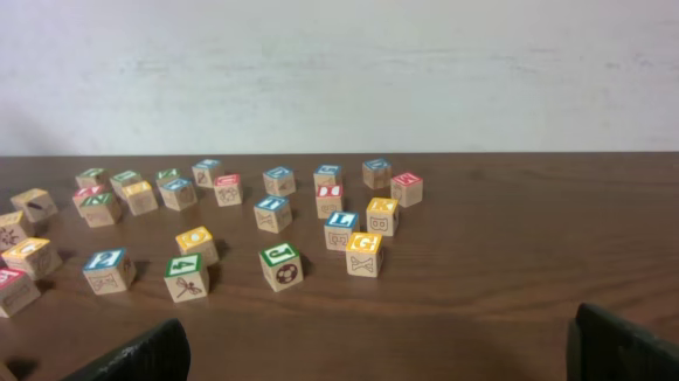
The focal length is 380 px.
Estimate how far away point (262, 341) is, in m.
0.302
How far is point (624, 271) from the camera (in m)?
0.354
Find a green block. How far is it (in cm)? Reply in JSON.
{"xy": [284, 251], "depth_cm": 35.3}
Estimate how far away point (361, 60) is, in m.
0.550
